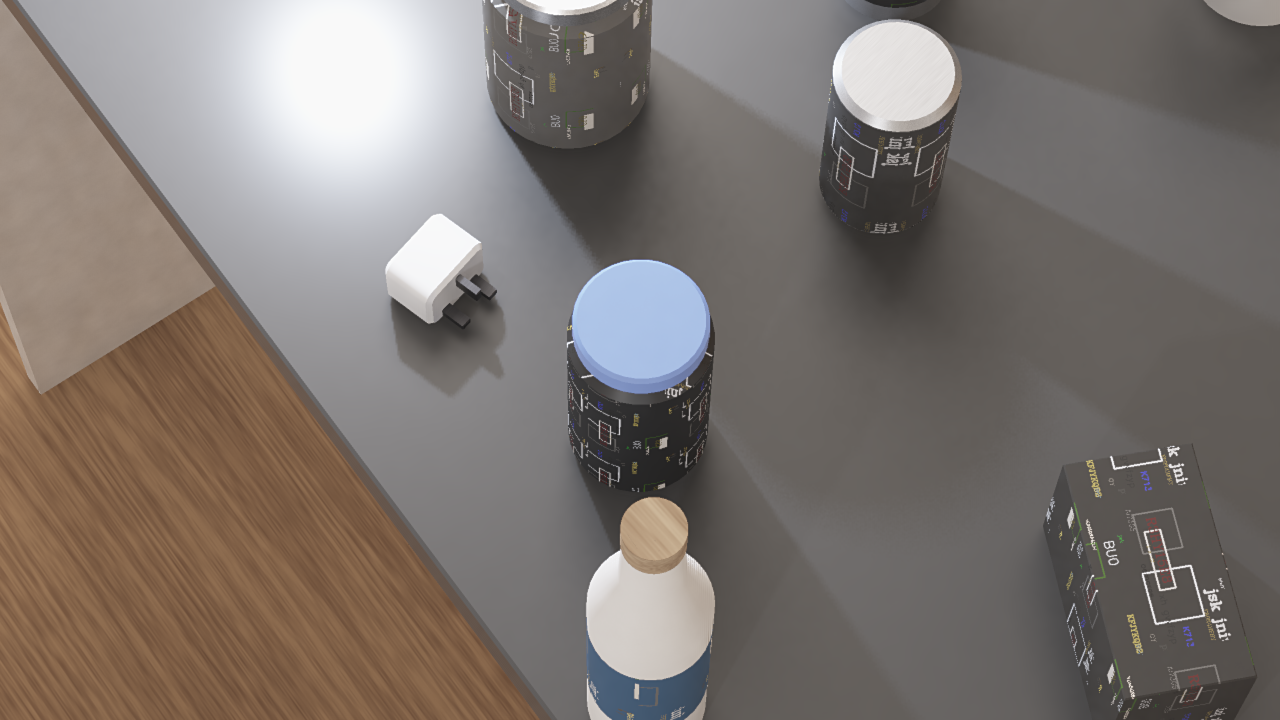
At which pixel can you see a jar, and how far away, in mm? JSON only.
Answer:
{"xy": [639, 375], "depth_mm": 1593}

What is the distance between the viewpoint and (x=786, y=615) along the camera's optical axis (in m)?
1.69

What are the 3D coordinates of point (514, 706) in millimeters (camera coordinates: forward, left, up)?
(2622, 100, -275)

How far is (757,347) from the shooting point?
5.744 ft

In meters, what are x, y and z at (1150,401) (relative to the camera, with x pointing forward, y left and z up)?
(1.740, -0.269, -0.022)

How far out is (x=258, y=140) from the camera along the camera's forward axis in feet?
5.90

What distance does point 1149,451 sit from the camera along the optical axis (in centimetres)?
163.8

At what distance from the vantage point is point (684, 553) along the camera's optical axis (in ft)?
4.82

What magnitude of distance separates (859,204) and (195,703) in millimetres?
1049

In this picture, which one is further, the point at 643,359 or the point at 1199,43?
the point at 1199,43

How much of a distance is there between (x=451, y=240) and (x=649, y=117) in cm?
14.5

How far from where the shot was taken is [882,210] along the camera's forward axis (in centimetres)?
175.0

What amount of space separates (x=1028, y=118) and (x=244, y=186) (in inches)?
16.92

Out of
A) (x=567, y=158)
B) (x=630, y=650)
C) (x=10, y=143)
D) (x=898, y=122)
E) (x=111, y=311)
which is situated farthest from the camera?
(x=111, y=311)

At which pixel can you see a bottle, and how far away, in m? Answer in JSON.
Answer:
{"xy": [649, 622], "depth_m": 1.508}

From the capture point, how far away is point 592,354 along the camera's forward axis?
5.239 feet

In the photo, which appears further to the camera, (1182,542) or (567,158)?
(567,158)

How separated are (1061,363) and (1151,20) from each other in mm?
220

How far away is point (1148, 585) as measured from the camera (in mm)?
1608
